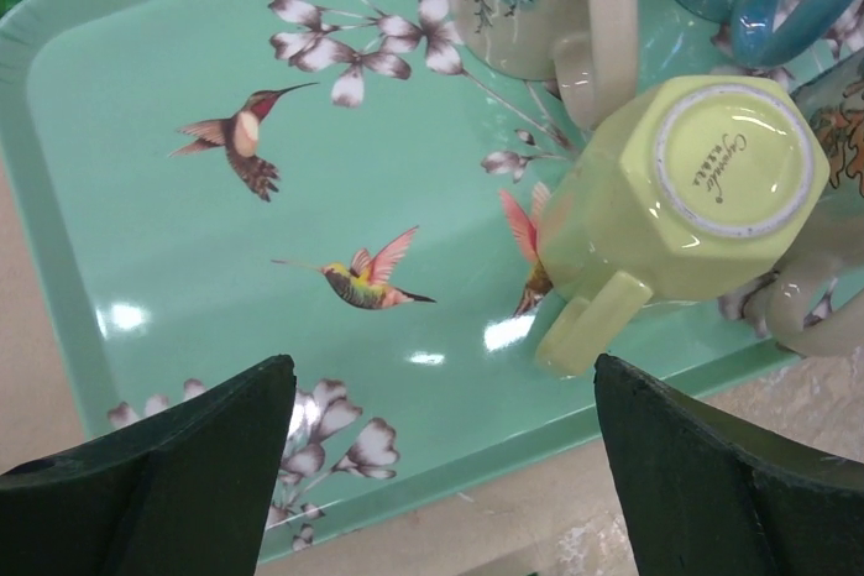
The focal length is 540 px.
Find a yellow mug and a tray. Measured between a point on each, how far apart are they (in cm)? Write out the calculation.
Yellow mug: at (686, 194), depth ≈ 15.9 cm
Tray: at (396, 145), depth ≈ 27.6 cm
Offset in the image plane ≈ 10.9 cm
Depth offset = 27.6 - 15.9 = 11.7 cm
Distance = √(offset in the image plane² + depth offset²) = √(10.9² + 11.7²) = 16.0 cm
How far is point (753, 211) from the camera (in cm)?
15.8
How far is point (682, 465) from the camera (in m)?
0.091
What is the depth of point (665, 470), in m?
0.098
